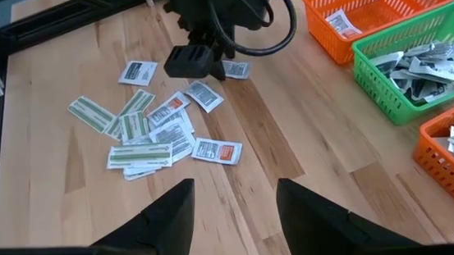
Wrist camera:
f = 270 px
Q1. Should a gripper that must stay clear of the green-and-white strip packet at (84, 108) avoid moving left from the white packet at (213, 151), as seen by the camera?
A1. Yes.

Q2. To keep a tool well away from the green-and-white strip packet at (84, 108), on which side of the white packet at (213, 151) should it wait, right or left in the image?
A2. Right.

